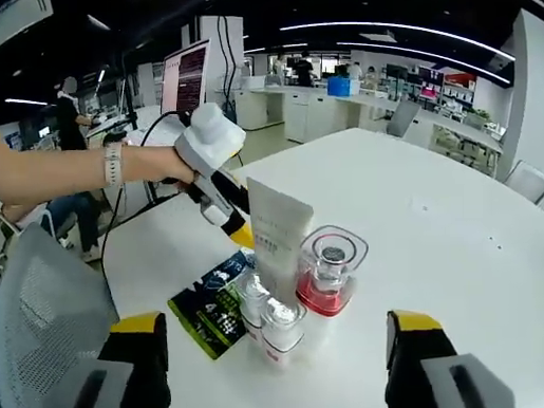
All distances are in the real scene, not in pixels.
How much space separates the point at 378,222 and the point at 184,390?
42.1 cm

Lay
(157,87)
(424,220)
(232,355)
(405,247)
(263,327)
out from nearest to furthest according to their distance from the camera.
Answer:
(263,327), (232,355), (405,247), (424,220), (157,87)

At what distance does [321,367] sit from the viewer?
0.191 m

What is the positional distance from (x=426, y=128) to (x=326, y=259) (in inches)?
88.29

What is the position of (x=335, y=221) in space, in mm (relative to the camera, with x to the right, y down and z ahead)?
(120, 33, 411)

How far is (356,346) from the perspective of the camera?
8.15 inches

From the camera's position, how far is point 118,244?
0.369 metres

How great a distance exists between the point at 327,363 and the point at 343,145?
747 millimetres

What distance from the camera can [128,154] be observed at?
0.731 ft

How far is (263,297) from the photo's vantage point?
0.501 ft

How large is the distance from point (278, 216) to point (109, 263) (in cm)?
36.9

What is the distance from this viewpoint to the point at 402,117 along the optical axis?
1.606m

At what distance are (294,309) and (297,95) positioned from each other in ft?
9.737

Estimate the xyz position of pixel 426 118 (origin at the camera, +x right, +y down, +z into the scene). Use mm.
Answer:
(1496, -858, 1683)

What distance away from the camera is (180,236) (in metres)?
0.388

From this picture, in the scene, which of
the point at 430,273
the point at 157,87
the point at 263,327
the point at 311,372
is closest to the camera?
the point at 263,327

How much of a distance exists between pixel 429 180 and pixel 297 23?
534.8 centimetres

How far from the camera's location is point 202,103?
467 millimetres

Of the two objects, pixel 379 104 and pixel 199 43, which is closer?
pixel 199 43

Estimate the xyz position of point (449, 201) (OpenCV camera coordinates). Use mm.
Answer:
(472, -14, 456)

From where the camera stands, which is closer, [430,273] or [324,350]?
[324,350]

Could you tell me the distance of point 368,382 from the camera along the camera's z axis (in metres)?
0.166
